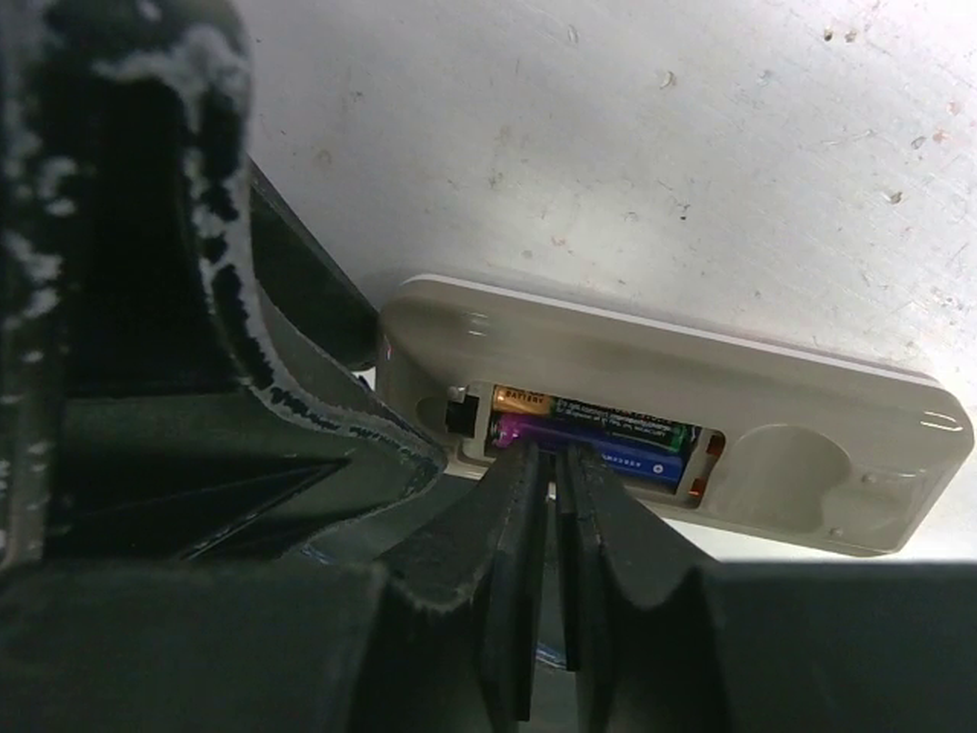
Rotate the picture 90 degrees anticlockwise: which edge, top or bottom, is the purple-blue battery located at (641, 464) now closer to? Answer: top
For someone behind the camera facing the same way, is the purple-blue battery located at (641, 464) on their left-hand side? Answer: no
